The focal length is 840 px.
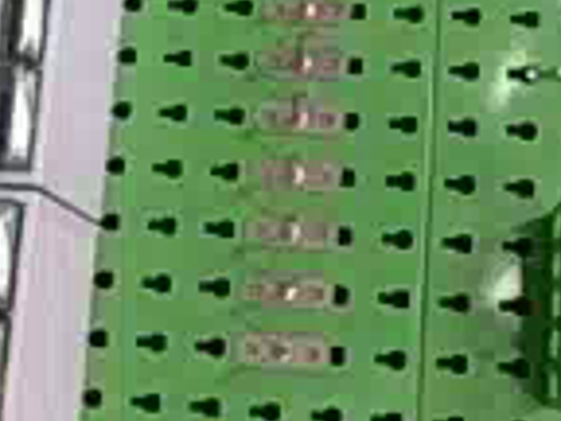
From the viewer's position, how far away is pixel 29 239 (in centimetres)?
56.2

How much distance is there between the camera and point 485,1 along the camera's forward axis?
0.731 meters

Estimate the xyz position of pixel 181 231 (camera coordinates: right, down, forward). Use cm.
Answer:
(-8.4, 1.9, 71.1)

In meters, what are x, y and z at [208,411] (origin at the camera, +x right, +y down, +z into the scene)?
(-0.061, 0.169, 0.704)

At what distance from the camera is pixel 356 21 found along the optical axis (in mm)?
735

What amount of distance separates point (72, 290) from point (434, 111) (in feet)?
1.090

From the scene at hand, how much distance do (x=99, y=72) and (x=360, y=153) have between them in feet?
0.740

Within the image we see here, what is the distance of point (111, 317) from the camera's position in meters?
0.702

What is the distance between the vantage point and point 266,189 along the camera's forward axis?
28.07 inches

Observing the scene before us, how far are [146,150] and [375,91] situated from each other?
0.203 meters

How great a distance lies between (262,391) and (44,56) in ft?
1.017

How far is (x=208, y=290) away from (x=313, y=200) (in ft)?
0.388

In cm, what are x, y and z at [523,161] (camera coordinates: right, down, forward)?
(20.2, -4.0, 70.3)

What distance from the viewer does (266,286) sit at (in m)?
0.698

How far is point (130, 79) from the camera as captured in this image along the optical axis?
740 millimetres

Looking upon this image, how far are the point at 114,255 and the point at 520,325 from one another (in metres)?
0.340

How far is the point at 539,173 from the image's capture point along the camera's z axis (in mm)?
700

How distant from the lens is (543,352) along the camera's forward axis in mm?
663
